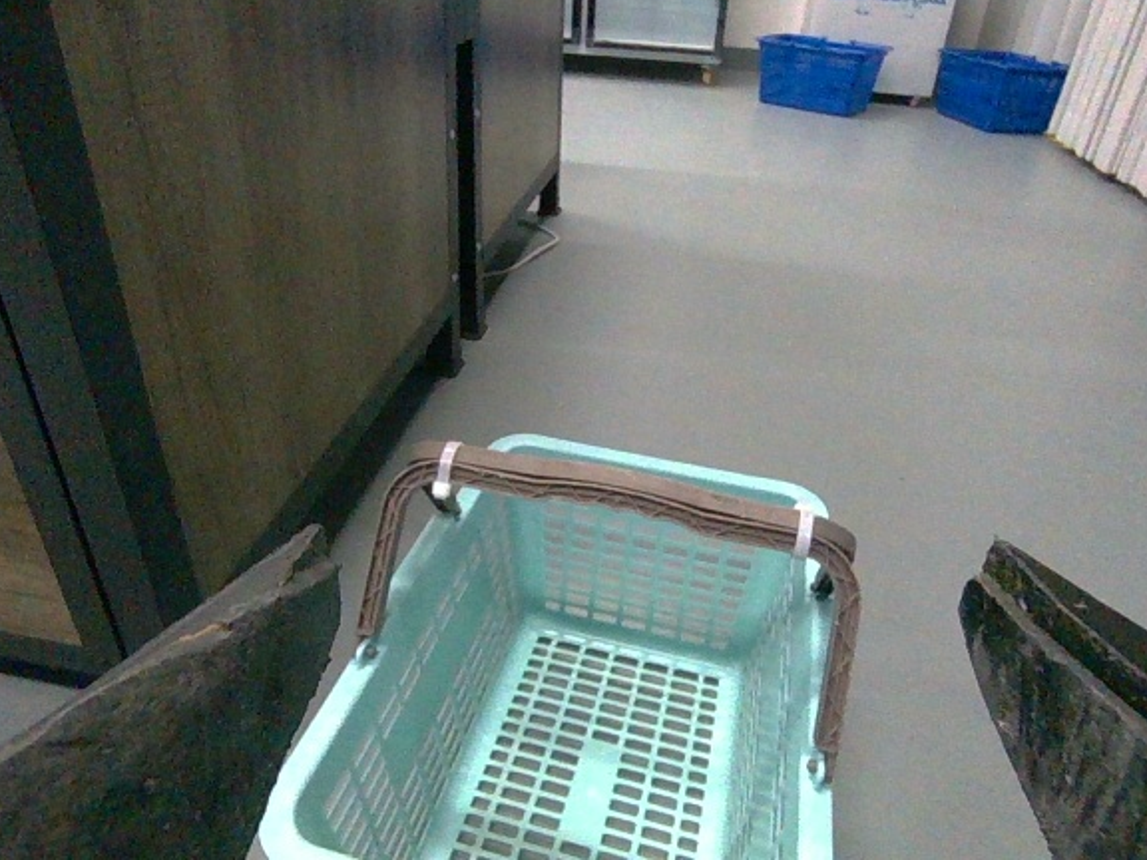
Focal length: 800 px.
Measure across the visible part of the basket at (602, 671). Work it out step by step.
Real size ~ 28.5 cm
Edges: (359, 647), (851, 647)
Size in the image = 851 - 359 = 492 px
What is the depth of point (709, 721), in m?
0.67
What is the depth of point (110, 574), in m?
0.54
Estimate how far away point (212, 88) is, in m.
0.53
